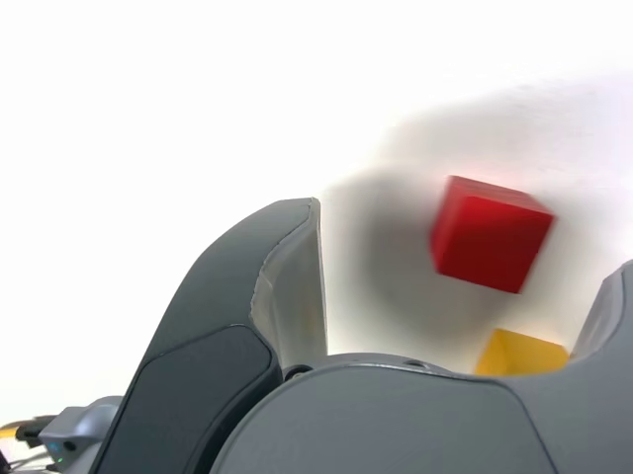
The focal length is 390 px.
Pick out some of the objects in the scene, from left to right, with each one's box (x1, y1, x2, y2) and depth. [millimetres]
1. red cube: [430, 177, 554, 293]; 168 mm
2. yellow cube: [475, 329, 569, 376]; 210 mm

